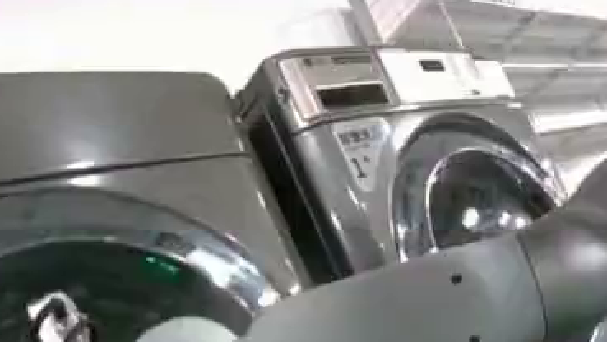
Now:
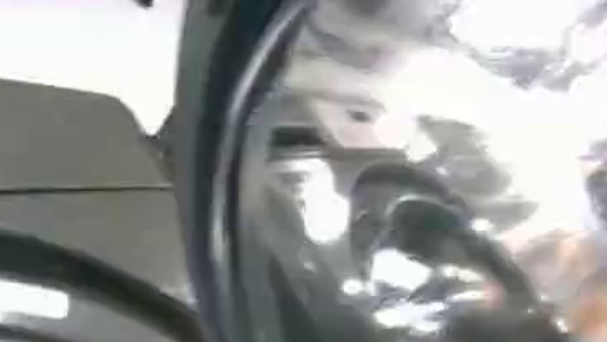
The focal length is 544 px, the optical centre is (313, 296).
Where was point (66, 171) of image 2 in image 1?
[155, 148]
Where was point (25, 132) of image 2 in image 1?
[128, 116]
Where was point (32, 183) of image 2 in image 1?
[131, 160]
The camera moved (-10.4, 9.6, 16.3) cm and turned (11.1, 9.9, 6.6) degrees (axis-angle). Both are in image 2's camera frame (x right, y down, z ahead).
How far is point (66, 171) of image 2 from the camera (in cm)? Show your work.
Same point in image 1: (155, 148)
Lens distortion: small
With the camera's turn undone = (155, 148) rotated by (-11.1, -9.9, -6.6) degrees = (42, 276)
Parallax in y = 276 - 171 = 105 px
Pixels from centre = 276 - 296 = -20 px
Depth = (focal length * move down - pixels from centre * move ahead) / parallax = (544 * 9.6 - (-20) * 16.3) / 105 = (5222.4 - (-326)) / 105 = 5548.4 / 105 = 52.8 cm
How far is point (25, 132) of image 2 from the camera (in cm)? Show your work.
Same point in image 1: (128, 116)
Lens distortion: small
With the camera's turn undone = (128, 116) rotated by (-11.1, -9.9, -6.6) degrees = (11, 246)
Parallax in y = 246 - 132 = 114 px
Pixels from centre = 246 - 296 = -50 px
Depth = (focal length * move down - pixels from centre * move ahead) / parallax = (544 * 9.6 - (-50) * 16.3) / 114 = (5222.4 - (-815)) / 114 = 6037.4 / 114 = 53.0 cm
